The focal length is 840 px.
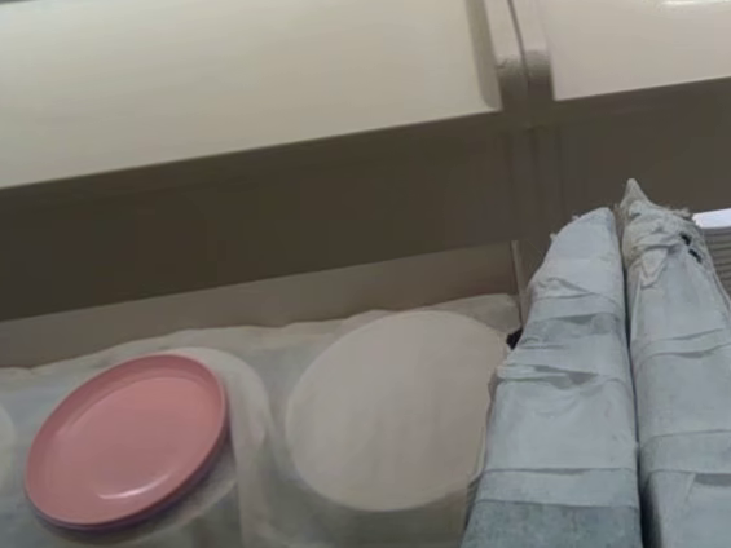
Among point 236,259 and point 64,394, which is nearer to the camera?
point 236,259

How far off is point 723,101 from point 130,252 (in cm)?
34.5

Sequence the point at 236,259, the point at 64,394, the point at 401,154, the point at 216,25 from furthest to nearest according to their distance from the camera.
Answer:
the point at 64,394
the point at 216,25
the point at 236,259
the point at 401,154

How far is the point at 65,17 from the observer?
63.7cm

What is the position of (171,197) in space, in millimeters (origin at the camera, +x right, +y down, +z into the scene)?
(-101, -42, 483)

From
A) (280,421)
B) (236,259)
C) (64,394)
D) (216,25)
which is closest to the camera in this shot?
(236,259)

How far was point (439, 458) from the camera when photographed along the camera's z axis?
2.549 feet

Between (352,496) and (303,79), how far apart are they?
0.417 m

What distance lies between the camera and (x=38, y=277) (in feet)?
1.718

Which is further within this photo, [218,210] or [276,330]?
[276,330]

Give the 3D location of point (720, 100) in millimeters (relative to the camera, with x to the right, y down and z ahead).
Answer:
(193, -96, 428)

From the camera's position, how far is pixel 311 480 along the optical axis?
2.627ft

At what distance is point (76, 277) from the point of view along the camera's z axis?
1.720 ft

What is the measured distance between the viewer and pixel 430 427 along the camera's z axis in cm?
80.5

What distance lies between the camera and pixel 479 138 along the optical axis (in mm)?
451

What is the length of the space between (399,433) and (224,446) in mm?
164

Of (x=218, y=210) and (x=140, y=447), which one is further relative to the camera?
(x=140, y=447)

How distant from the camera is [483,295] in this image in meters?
0.967

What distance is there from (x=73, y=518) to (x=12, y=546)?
0.067m

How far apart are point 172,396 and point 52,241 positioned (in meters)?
0.414

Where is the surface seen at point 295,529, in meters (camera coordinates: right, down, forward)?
(-0.059, 0.232, 0.787)

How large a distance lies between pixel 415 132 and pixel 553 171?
8.3 centimetres

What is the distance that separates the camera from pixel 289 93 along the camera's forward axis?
0.495 meters
